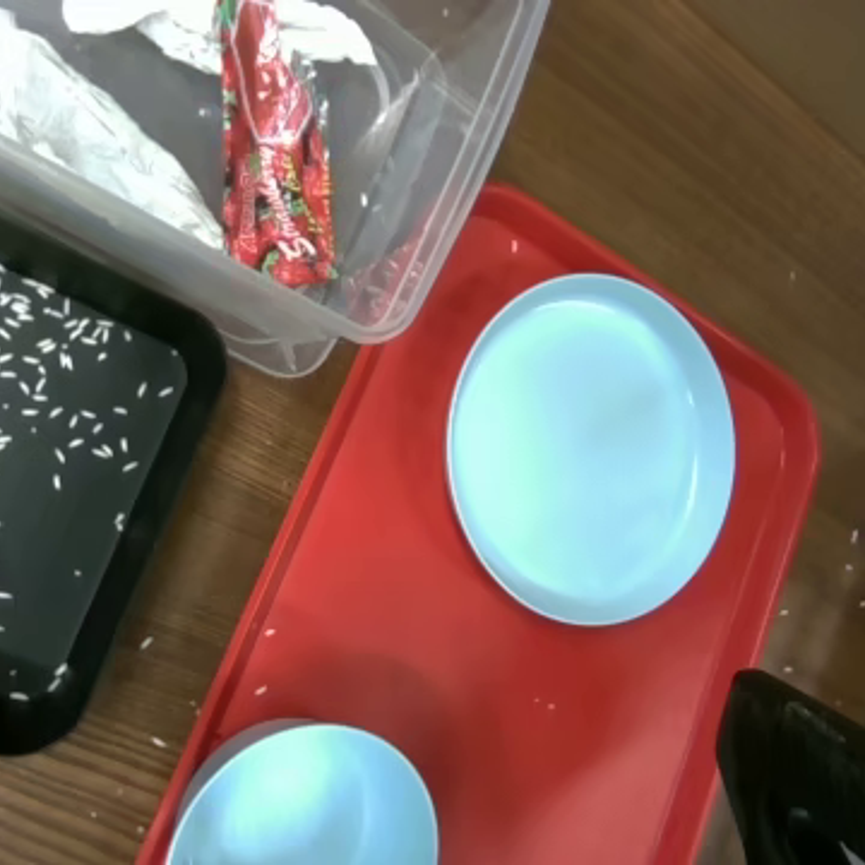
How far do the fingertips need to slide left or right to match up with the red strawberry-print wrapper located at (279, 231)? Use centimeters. left: 3.1
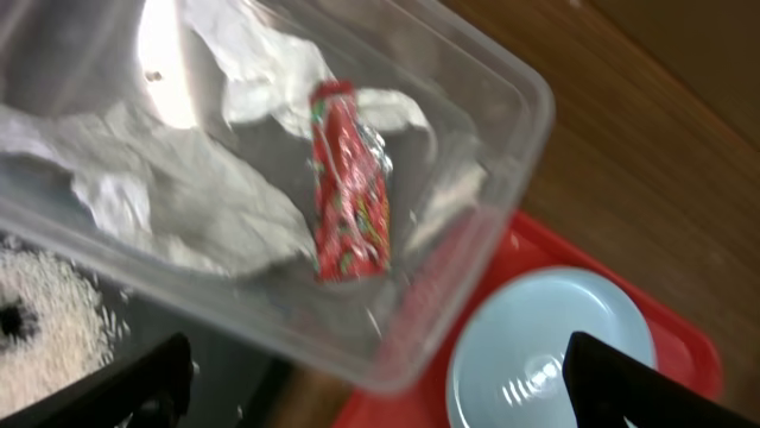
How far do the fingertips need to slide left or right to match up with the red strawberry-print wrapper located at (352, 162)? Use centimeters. left: 1.9
